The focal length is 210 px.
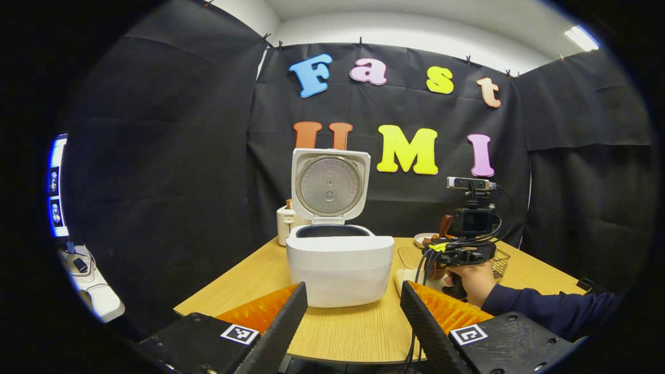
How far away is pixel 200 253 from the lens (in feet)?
2.440

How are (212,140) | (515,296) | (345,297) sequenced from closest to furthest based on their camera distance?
1. (515,296)
2. (345,297)
3. (212,140)

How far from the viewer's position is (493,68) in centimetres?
89.2

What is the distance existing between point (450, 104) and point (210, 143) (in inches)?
52.34

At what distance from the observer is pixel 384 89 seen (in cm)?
102.8

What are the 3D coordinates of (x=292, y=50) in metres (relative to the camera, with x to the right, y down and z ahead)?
(-0.313, -1.033, 1.042)

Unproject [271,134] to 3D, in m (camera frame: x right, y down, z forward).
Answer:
(-0.338, -0.325, 1.047)

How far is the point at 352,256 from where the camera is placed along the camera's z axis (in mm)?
343

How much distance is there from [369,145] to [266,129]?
0.574 metres

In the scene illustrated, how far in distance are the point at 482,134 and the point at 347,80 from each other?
0.897 metres

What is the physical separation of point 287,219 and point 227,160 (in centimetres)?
49.7

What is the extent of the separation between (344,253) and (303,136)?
0.865 m

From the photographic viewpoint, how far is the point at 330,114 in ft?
3.486

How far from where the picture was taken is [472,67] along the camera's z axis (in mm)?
931

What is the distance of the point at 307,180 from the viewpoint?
22.69 inches

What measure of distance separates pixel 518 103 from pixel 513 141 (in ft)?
1.236

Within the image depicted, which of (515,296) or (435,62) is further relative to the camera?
(435,62)

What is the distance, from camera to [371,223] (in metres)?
1.038

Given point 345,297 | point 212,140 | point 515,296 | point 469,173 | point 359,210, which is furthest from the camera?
point 469,173

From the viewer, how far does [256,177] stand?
1060 mm

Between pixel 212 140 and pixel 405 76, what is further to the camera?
pixel 405 76

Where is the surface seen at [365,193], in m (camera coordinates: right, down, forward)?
(0.098, 0.021, 0.608)

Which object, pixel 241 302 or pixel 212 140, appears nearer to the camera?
pixel 241 302
